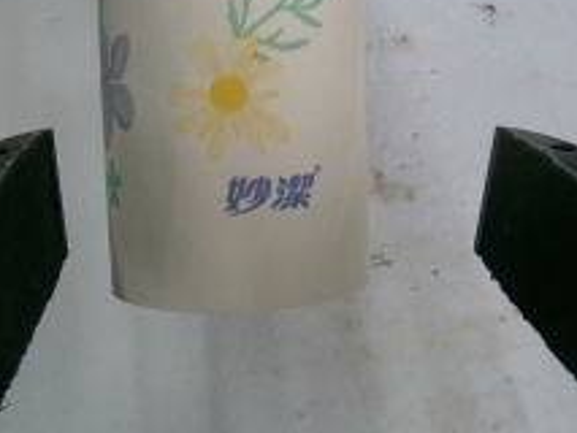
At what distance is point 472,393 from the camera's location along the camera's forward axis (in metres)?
0.203

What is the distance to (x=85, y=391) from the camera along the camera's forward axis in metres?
0.179

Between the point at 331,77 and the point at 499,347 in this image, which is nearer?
the point at 331,77

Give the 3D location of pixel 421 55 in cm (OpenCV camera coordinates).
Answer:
(5.8, -7.1, 26.5)

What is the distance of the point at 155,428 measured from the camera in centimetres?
17.9

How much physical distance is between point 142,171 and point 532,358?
17.4 centimetres

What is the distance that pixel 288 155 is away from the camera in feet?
0.272

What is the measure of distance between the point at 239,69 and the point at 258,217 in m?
0.021

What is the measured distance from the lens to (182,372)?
0.188 metres

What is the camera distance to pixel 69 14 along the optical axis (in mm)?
241

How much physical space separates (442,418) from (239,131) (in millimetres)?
150

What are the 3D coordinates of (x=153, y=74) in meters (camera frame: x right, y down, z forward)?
(-0.019, -0.020, 0.082)

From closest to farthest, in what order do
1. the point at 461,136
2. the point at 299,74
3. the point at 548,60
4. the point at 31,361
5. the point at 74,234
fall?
the point at 299,74
the point at 31,361
the point at 74,234
the point at 461,136
the point at 548,60

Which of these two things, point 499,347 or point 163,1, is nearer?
point 163,1

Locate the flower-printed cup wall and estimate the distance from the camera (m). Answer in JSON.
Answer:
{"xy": [234, 90], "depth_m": 0.081}

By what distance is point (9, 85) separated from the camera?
0.221 metres

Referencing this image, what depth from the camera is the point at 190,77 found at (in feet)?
0.265

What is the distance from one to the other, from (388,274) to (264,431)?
7.0 centimetres
